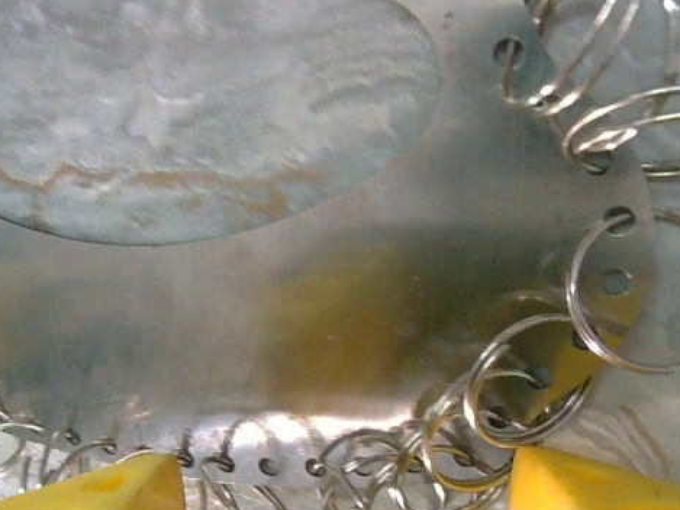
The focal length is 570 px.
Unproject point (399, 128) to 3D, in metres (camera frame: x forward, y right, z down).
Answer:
(0.088, 0.009, -0.020)

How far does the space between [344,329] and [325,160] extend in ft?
0.098

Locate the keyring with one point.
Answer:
[496, 431]

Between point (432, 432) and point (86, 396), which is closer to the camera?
point (432, 432)

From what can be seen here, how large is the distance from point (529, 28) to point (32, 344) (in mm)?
117

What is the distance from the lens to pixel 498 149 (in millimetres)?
85

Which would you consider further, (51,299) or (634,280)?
(51,299)

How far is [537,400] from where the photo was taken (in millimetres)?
93

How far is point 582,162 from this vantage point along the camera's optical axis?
3.22 inches

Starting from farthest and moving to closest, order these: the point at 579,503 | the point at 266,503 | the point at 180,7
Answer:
1. the point at 266,503
2. the point at 180,7
3. the point at 579,503

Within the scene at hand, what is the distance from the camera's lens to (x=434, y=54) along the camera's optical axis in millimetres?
84

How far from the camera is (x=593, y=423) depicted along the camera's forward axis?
0.092 m

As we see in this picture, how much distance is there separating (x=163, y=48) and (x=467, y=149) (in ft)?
0.176

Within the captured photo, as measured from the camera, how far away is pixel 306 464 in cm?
11.1

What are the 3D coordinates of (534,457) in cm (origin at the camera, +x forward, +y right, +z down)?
(8.5, 2.9, 3.1)

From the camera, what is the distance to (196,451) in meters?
0.119

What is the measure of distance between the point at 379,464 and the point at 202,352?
0.040m

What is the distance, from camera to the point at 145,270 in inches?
4.32
